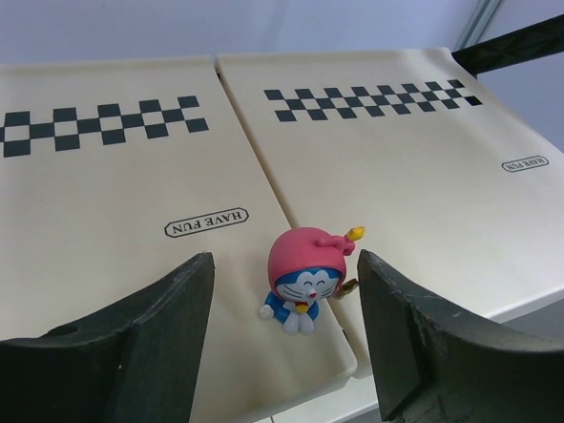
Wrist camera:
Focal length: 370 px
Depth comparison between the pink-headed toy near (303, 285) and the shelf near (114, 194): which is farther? The shelf is farther.
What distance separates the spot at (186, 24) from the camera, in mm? The spot at (186, 24) sits about 467 millimetres away.
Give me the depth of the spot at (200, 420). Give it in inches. Around 5.1 inches.
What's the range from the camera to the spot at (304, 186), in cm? Estimated at 21.4 centimetres.
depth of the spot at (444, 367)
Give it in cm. The camera is 6.8 centimetres from the spot at (444, 367).
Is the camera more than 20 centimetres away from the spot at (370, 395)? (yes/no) yes
